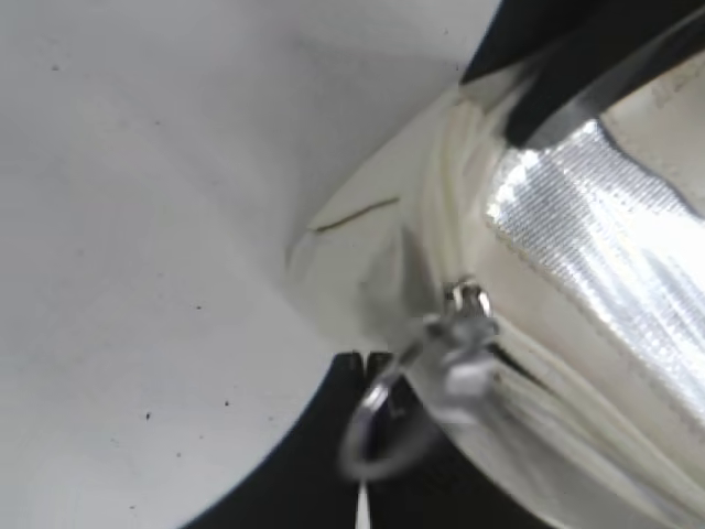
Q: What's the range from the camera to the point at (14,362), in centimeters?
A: 19.6 cm
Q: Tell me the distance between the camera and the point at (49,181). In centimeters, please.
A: 20.8 cm
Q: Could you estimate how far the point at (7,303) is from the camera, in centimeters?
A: 19.8 cm
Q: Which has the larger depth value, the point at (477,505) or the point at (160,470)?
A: The point at (160,470)
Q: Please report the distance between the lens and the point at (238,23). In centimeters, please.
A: 24.5 cm
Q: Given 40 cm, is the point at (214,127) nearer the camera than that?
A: Yes
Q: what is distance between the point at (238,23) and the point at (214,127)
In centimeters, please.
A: 5.1 cm
